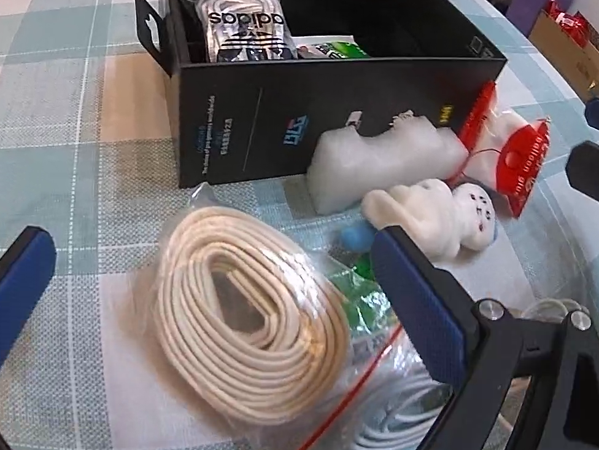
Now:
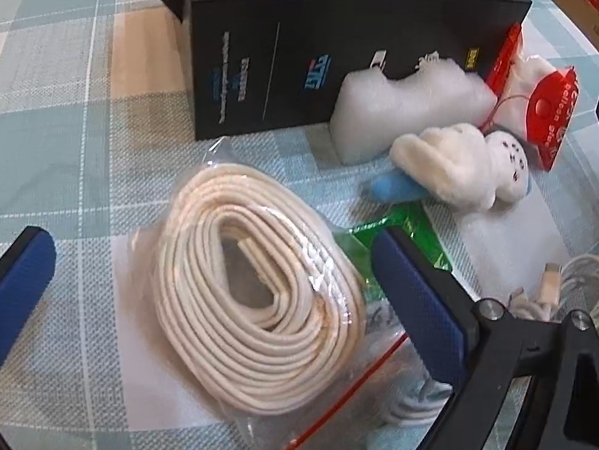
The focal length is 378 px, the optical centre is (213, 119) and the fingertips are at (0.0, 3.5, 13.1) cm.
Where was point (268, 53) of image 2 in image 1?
[250, 115]
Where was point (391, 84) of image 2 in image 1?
[365, 141]
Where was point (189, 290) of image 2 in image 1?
[186, 317]
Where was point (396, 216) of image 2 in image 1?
[362, 266]
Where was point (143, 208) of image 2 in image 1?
[129, 249]
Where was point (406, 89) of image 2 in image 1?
[379, 146]
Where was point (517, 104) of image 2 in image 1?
[487, 157]
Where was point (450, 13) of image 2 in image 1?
[425, 74]
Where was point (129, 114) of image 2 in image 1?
[117, 158]
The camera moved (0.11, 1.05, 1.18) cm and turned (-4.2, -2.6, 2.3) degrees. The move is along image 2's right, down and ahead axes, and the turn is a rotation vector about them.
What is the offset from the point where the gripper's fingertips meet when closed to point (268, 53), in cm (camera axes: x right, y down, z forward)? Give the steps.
Same point in image 1: (250, 115)
Lens distortion: small
With the camera's turn undone = (250, 115) rotated by (4.2, 2.6, -2.3) degrees = (267, 85)
Parallax in y = 85 - 53 = 32 px
Pixels from centre = 85 - 119 = -34 px
Depth = (focal length × move down - pixels from centre × move ahead) / parallax = (378 × 1.05 - (-34) × 1.18) / 32 = (396.9 - (-40.12)) / 32 = 437.02 / 32 = 13.7 cm
Right of the camera = (x - centre x) × depth / focal length = (268 - 213) × 13.7 / 378 = 2.0 cm
Down from the camera = (y - centre y) × depth / focal length = (53 - 119) × 13.7 / 378 = -2.4 cm
From the fingertips = (right, down, depth) - fingertips = (2.0, -2.4, 13.7) - (0.0, 3.5, 13.1) = (2.0, -5.9, 0.6) cm
Would the fingertips close on that exact spot? no
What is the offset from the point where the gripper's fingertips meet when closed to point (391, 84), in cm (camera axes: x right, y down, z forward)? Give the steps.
Same point in image 1: (365, 141)
Lens distortion: too large to triangulate
Estimated depth ≈ 15.3 cm
Right of the camera ≈ 7.8 cm
Down from the camera ≈ -1.5 cm
From the fingertips = (right, down, depth) - fingertips = (7.8, -1.5, 15.3) - (0.0, 3.5, 13.1) = (7.8, -5.0, 2.2) cm
Would the fingertips close on that exact spot? no
